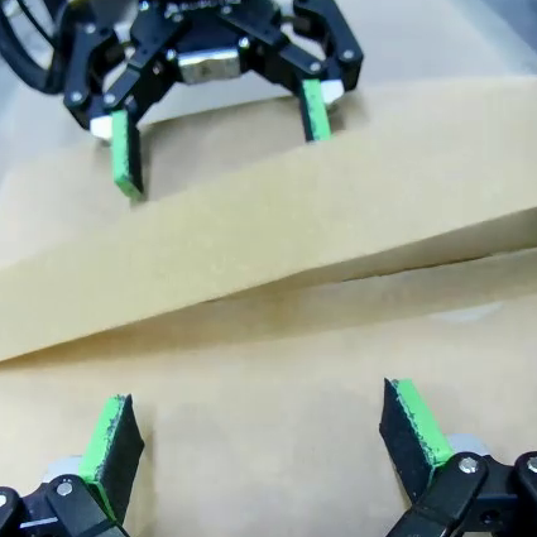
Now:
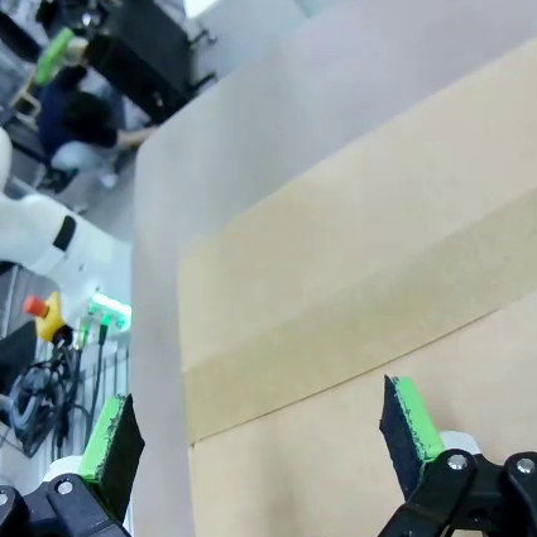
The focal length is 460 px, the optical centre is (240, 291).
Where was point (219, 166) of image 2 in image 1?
hidden
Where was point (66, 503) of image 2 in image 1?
on the gripper
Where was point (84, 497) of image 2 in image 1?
on the gripper
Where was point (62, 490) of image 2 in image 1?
on the gripper
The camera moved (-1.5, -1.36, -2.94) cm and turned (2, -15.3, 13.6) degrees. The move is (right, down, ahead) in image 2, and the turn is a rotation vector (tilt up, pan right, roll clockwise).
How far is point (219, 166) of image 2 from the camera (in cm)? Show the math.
Match in image 1: hidden, so can't triangulate
Depth by eye ≈ 49.9 cm
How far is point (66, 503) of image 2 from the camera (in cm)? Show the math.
Match in image 1: it moves with the camera, so can't triangulate
Depth by eye ≈ 9.6 cm
